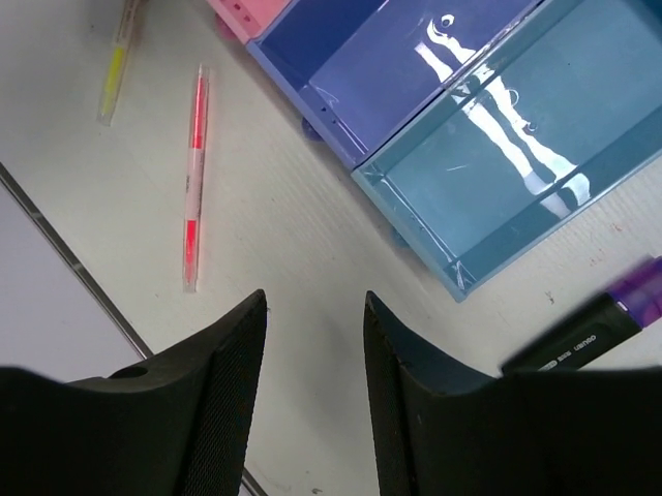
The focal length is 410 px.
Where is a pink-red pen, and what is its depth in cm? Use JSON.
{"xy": [201, 93], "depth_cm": 26.7}
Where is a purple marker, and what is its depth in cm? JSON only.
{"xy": [628, 307], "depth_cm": 21.2}
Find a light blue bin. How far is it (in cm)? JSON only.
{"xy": [552, 119], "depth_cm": 21.8}
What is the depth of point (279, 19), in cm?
17.9
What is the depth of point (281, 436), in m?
0.294
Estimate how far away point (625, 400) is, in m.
0.032
